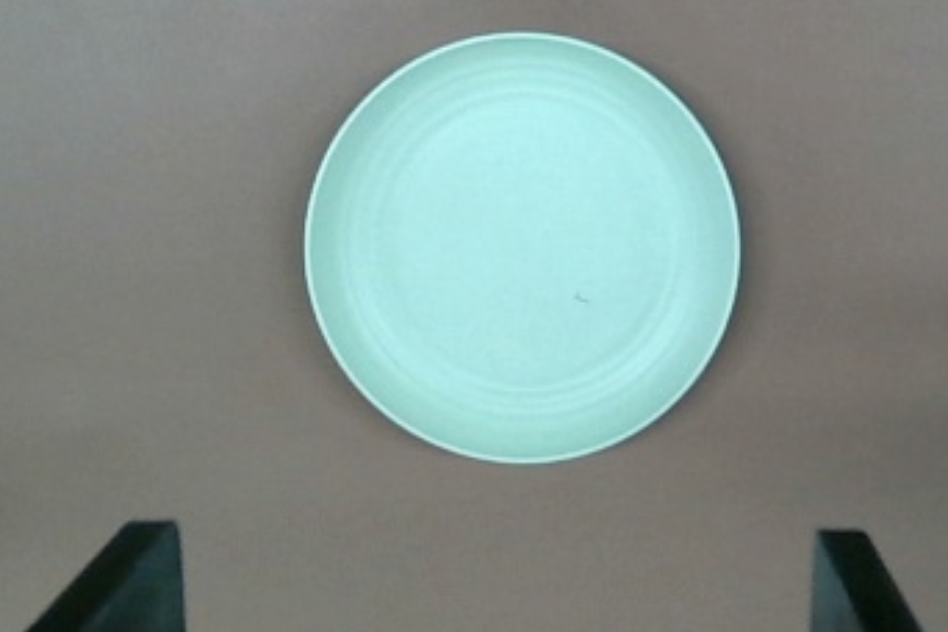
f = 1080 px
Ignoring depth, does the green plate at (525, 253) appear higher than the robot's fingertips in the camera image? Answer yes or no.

Yes.

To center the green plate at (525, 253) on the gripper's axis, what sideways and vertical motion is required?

Left by 0.5 in, then down by 1.4 in.

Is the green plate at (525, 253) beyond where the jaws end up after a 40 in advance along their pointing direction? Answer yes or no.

No.

